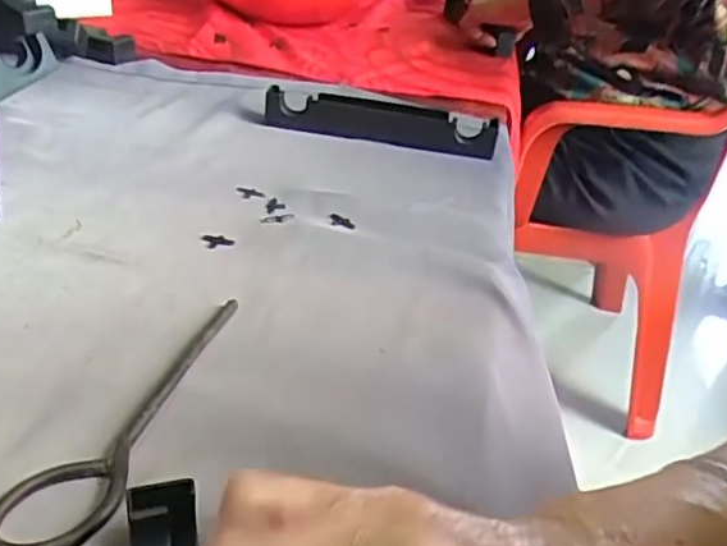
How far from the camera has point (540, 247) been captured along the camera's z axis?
1.006 m

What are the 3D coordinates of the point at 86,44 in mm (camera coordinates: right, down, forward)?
(-266, -220, 719)

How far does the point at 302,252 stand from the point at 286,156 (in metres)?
0.151

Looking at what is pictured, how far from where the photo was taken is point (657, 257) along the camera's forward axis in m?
1.054

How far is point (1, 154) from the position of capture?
542 mm

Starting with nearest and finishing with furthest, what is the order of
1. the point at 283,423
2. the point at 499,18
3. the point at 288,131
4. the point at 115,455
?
the point at 115,455, the point at 283,423, the point at 288,131, the point at 499,18

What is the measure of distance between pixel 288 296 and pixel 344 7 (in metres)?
0.574

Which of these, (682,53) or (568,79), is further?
(568,79)

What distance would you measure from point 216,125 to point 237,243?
0.602ft

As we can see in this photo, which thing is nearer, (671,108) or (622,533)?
(622,533)

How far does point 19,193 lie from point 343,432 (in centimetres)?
28.7

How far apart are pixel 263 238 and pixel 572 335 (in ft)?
3.517

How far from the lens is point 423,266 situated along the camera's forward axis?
1.540ft

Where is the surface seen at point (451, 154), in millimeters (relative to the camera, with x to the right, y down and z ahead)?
(74, -101, 639)

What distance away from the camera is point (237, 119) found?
2.118ft

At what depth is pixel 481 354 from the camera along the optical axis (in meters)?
0.420

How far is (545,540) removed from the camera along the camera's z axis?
238mm

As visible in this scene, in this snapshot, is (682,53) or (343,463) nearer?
(343,463)

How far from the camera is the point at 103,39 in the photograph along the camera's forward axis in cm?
72.0

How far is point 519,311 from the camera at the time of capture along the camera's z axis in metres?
0.460

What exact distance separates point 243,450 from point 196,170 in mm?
284

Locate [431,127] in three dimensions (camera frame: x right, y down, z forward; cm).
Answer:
(5.7, -12.2, 63.2)

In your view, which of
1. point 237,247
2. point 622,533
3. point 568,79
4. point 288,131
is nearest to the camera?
point 622,533
